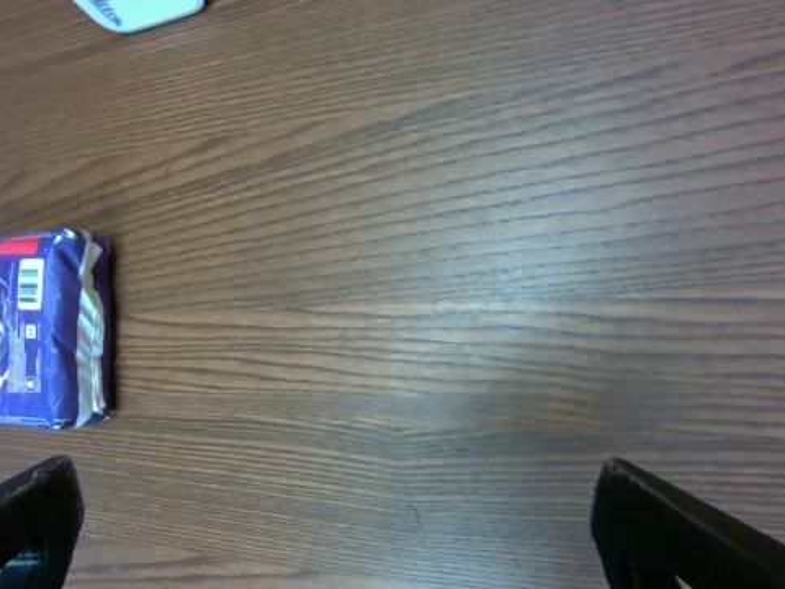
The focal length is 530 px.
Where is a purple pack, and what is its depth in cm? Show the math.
Pixel: (20, 334)
Endpoints: (17, 424), (29, 236)
Apparent size = sqrt((29 - 17)^2 + (424 - 236)^2) = 188 px
Physical size: about 12.5 cm
Depth = focal length * physical size / apparent size = 530 * 12.5 / 188 = 35.2 cm
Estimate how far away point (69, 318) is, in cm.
35.1
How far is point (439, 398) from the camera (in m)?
0.307
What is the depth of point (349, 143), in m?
0.334
